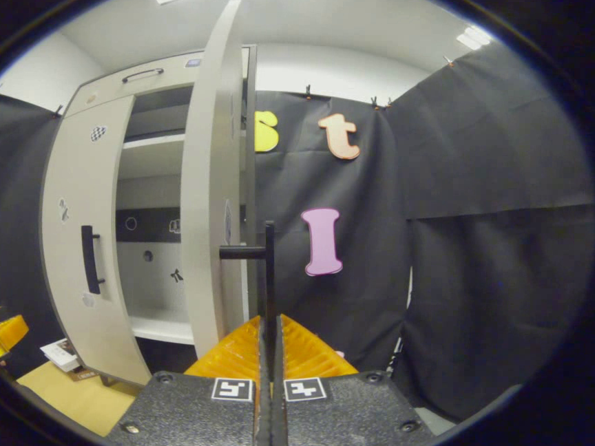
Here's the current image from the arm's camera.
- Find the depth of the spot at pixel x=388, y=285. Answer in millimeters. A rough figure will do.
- 952 millimeters.
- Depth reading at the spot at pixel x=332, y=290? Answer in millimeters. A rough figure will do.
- 933 millimeters.
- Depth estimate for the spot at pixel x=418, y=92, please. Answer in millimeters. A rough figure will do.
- 745 millimeters.
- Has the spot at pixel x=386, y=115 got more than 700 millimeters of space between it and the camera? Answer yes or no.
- Yes.
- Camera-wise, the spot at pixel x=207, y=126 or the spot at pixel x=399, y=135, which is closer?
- The spot at pixel x=207, y=126.
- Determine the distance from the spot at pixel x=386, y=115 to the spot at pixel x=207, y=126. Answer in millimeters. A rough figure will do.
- 1209 millimeters.
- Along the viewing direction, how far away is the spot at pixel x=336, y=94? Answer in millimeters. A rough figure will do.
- 1006 millimeters.
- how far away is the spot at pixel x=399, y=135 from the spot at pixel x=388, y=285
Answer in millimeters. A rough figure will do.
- 823 millimeters.
